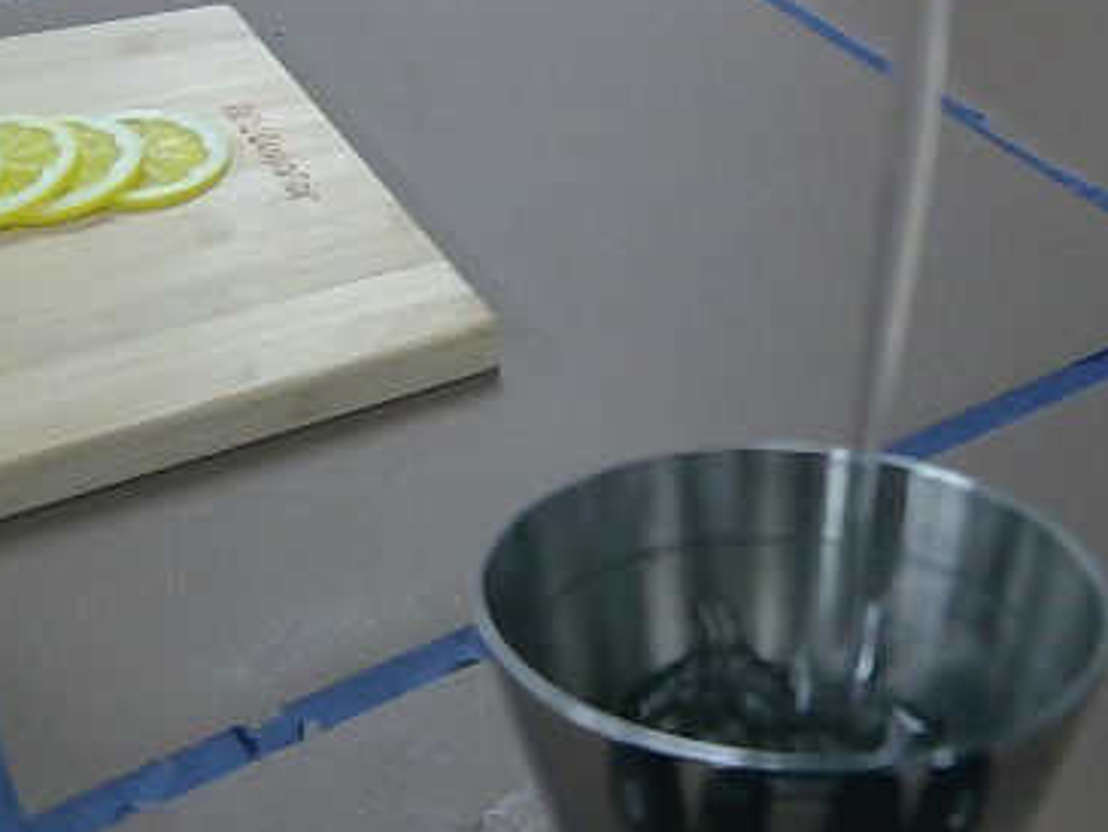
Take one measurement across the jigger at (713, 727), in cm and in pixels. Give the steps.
Real size: about 3.9 cm
Edge pixels: (520, 727), (1070, 727)
Apparent size = 1070 - 520 = 550 px
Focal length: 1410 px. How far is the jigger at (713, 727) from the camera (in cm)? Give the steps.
Depth = focal length * real size / apparent size = 1410 * 3.9 / 550 = 10.0 cm
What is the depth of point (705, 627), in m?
0.136
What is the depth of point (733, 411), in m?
0.399
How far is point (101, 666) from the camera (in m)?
0.311
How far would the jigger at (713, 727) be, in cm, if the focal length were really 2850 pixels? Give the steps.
Depth = focal length * real size / apparent size = 2850 * 3.9 / 550 = 20.2 cm
